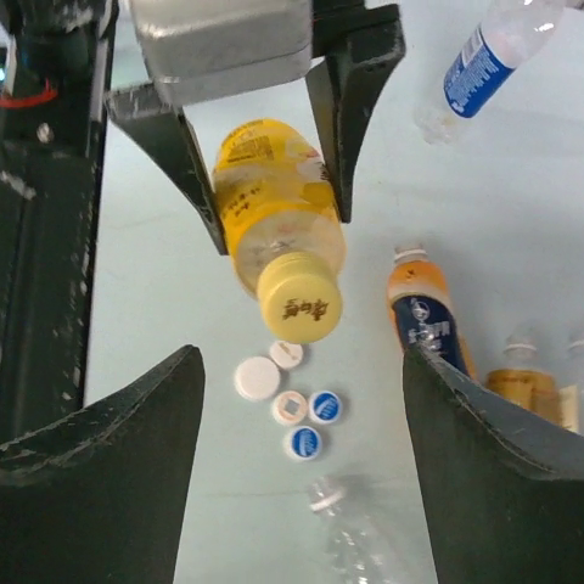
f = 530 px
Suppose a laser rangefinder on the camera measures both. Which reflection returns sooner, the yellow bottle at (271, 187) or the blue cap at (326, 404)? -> the yellow bottle
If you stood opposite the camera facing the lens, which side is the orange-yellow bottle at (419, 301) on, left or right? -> left
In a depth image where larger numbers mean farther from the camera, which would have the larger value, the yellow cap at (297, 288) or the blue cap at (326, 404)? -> the blue cap
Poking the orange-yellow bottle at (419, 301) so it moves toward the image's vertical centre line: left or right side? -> right
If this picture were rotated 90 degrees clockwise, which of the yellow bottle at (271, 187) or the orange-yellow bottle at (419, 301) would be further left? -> the orange-yellow bottle
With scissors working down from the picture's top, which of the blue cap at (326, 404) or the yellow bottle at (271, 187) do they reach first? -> the yellow bottle
